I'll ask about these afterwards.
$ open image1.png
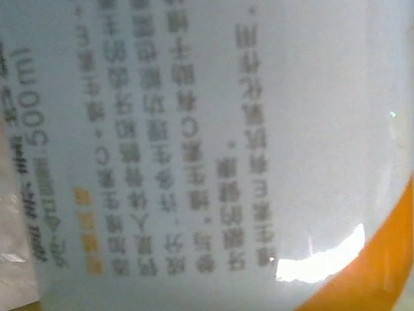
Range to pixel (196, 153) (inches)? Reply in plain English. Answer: It's 1.8 in away.
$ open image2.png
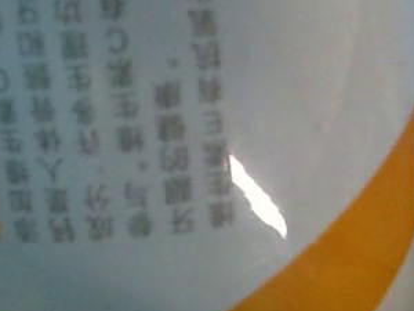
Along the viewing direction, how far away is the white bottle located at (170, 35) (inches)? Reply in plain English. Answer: It's 1.7 in away.
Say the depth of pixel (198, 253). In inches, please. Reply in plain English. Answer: Its depth is about 1.9 in.
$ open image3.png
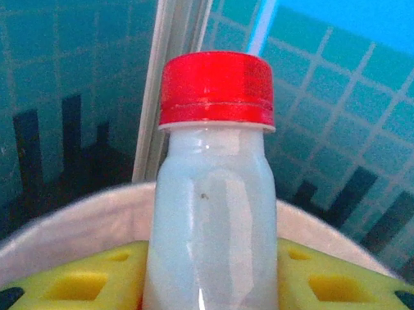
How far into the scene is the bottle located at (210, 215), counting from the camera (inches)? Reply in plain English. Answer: Its depth is about 2.8 in.
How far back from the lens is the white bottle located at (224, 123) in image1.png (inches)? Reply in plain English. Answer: Maybe 1.8 in.
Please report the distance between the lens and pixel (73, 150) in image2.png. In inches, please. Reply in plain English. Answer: Approximately 1.8 in.
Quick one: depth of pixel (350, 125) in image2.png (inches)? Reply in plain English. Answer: I'd estimate 1.9 in.
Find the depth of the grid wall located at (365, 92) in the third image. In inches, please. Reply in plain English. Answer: It's 10.9 in away.
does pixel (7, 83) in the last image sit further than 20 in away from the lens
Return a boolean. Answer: False
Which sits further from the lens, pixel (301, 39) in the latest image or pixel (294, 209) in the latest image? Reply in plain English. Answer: I think pixel (301, 39) in the latest image.
